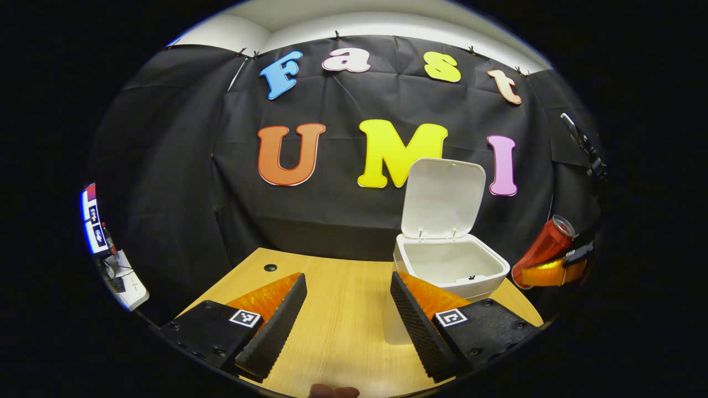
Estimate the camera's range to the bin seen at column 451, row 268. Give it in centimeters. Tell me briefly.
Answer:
The bin seen at column 451, row 268 is at a depth of 35.8 cm.
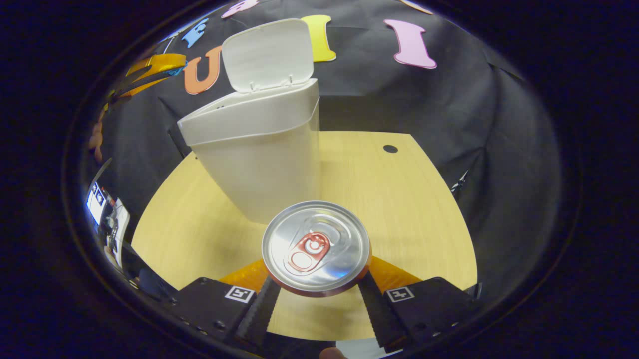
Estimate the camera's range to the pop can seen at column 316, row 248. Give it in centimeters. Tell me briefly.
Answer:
The pop can seen at column 316, row 248 is at a depth of 9.7 cm.
